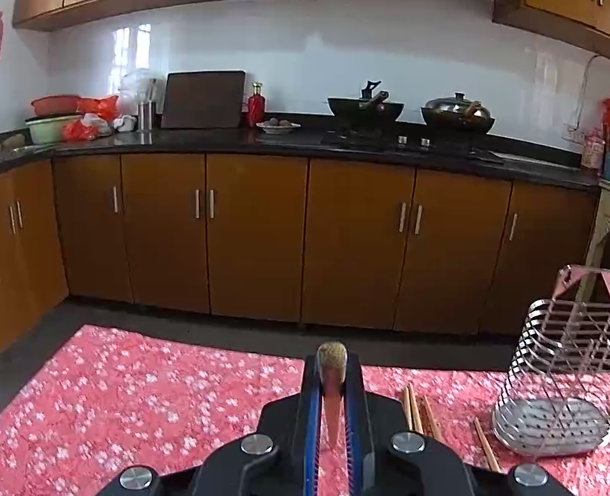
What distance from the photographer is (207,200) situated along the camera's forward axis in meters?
1.430

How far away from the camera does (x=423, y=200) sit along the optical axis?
135.2 cm

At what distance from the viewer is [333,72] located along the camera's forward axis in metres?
1.749

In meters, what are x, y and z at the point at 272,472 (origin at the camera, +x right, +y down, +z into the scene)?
(-0.007, 0.046, 0.071)

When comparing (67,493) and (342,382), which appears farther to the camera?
(67,493)

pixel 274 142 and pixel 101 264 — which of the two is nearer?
pixel 274 142

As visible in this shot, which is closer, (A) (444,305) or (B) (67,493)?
(B) (67,493)

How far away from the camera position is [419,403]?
366mm

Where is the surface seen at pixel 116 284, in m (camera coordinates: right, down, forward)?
(-0.844, 0.151, 1.613)

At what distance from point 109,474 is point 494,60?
207.6cm

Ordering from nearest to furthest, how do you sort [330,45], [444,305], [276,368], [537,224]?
[276,368] → [537,224] → [444,305] → [330,45]

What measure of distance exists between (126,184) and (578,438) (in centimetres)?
158.1

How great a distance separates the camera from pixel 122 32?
5.806 ft

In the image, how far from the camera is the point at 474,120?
1406mm

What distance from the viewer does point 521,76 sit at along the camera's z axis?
1627 millimetres

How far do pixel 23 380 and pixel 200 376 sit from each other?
119.3cm

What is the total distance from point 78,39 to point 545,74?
8.470ft

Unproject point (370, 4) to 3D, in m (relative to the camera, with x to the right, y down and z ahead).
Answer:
(0.294, -1.176, 1.617)

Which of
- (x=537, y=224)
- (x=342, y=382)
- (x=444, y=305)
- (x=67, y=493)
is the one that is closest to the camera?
(x=342, y=382)

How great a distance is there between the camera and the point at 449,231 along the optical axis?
1380 mm

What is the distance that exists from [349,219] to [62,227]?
4.180 feet

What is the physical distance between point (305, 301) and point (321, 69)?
3.565 feet

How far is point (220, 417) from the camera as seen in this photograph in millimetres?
338
